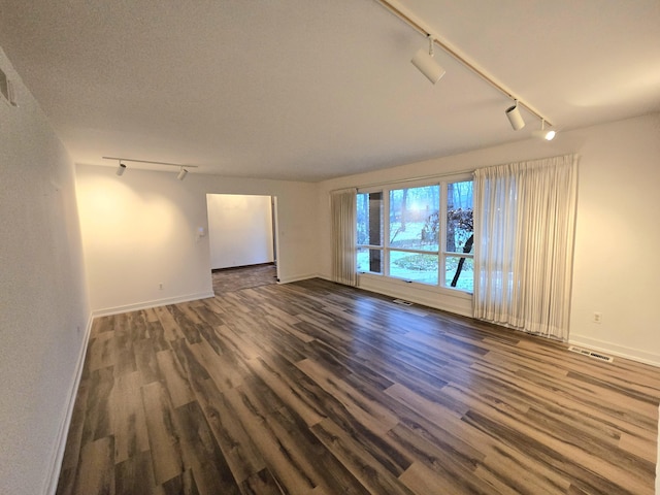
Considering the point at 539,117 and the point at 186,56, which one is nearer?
the point at 186,56

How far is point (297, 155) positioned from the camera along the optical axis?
3883 millimetres

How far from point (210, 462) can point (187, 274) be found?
4.17m

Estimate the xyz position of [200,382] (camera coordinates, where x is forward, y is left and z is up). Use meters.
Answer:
(2.56, 1.23, -1.28)

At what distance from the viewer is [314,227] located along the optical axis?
7020mm

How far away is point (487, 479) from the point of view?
156 cm

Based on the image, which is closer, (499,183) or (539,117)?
(539,117)

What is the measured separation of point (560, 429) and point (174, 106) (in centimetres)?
379

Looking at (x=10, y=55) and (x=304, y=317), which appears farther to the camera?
(x=304, y=317)

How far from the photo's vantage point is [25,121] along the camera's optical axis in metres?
1.76

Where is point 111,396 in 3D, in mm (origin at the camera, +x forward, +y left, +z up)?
(2383, 1936, -1323)

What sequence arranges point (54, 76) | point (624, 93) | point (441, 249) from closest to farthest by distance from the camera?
point (54, 76)
point (624, 93)
point (441, 249)

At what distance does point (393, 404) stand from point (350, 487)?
787 mm

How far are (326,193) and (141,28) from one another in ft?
17.8

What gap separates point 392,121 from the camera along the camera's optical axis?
2600mm

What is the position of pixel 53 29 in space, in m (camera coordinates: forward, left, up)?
(1.27, 1.31, 1.03)

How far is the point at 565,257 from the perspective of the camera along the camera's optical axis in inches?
123

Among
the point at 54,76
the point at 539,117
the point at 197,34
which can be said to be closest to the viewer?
the point at 197,34

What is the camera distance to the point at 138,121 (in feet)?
8.03

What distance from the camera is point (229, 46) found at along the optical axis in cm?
145

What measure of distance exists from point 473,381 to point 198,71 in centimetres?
327

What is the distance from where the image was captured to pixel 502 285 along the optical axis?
3.64m

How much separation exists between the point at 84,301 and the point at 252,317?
87.8 inches
